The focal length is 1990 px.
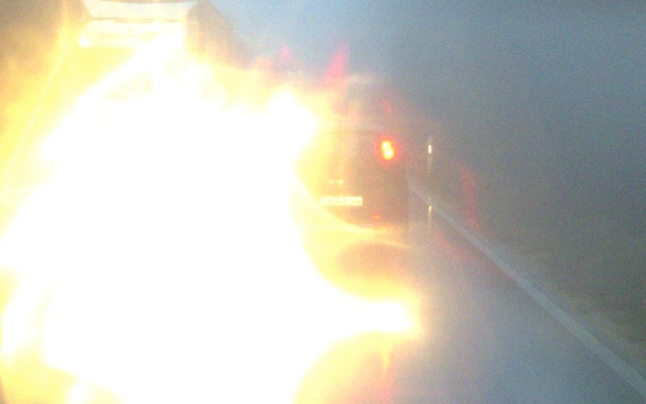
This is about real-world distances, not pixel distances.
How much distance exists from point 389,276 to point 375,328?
63cm

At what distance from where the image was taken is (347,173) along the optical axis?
2322 centimetres

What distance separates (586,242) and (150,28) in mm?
19470

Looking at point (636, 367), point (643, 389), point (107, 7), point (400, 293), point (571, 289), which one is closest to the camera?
point (643, 389)

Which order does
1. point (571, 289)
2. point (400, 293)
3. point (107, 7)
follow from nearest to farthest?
1. point (571, 289)
2. point (400, 293)
3. point (107, 7)

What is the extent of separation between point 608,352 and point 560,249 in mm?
10178

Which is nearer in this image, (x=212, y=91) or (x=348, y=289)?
(x=348, y=289)

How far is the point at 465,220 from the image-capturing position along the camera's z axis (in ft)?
76.3

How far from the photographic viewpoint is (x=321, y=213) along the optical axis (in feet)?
76.1

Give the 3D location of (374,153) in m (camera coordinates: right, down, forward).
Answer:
(0.60, -0.56, 23.22)

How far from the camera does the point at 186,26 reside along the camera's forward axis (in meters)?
41.2

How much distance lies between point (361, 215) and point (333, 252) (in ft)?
1.78

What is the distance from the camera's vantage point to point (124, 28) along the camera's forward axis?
4107 cm

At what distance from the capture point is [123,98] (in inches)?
1605

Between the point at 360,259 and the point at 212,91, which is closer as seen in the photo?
the point at 360,259

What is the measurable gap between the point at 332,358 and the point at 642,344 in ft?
33.9

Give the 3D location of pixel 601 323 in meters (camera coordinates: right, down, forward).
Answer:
(2.11, 0.91, 15.08)

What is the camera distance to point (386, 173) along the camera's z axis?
23204 millimetres

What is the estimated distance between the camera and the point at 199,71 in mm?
41034

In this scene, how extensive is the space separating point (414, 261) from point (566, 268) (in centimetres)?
360

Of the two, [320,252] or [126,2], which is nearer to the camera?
[320,252]

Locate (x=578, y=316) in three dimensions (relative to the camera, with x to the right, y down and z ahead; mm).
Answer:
(1970, 877, 15369)

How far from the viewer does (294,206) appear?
23.2 meters
